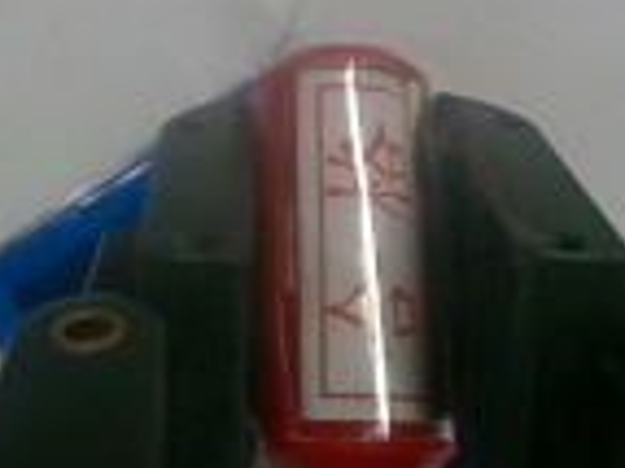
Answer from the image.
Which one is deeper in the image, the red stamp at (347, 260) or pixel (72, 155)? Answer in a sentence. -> Of the two, pixel (72, 155) and the red stamp at (347, 260), the farther is pixel (72, 155).
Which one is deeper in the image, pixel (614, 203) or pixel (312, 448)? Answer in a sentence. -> Of the two, pixel (312, 448) and pixel (614, 203), the farther is pixel (614, 203).
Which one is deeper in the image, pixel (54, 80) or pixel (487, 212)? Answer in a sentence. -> Of the two, pixel (487, 212) and pixel (54, 80), the farther is pixel (54, 80).
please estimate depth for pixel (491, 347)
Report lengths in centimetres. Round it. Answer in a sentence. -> From the lens, pixel (491, 347) is about 8 centimeters away.
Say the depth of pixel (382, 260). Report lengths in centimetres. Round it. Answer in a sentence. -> From the look of it, pixel (382, 260) is 9 centimeters from the camera.
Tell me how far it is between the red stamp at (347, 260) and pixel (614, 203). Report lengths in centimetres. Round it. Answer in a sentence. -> The vector from the red stamp at (347, 260) to pixel (614, 203) has a length of 14 centimeters.
